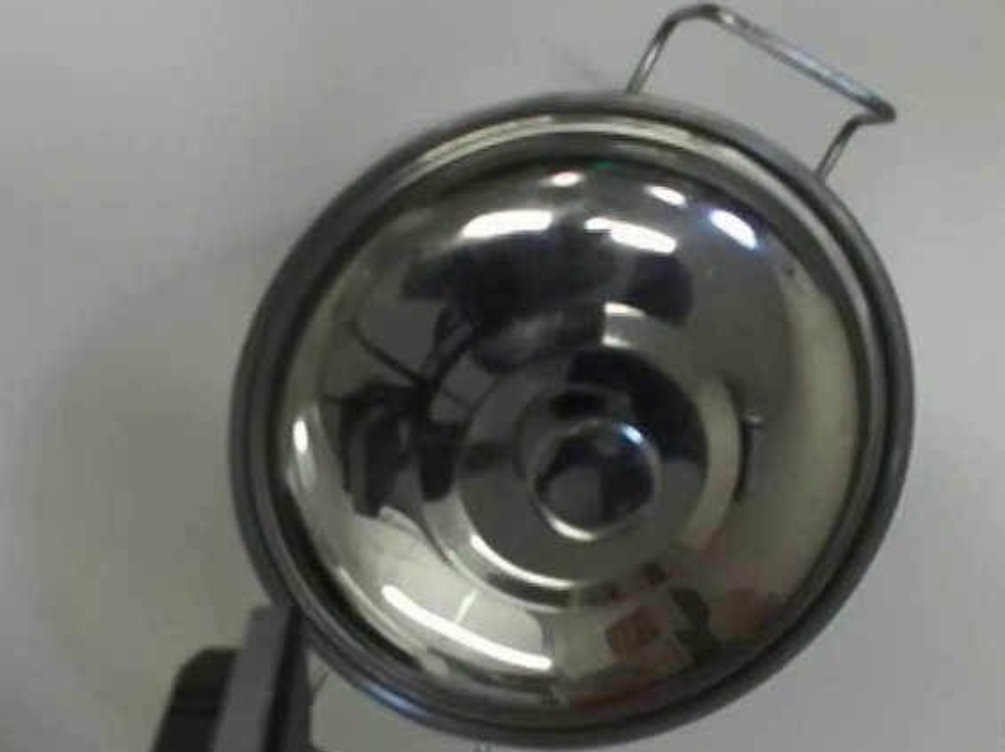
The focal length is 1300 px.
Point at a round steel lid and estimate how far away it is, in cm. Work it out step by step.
Pixel: (575, 402)
Opposite edges: (378, 165), (766, 672)
Size in the image = sqrt((766 - 378)^2 + (672 - 165)^2) = 638 px
Actual size ≈ 9.4 cm
Distance = focal length * actual size / size in the image = 1300 * 9.4 / 638 = 19.2 cm
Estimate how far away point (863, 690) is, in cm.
25.5
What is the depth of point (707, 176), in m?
0.18
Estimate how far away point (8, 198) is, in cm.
21.4
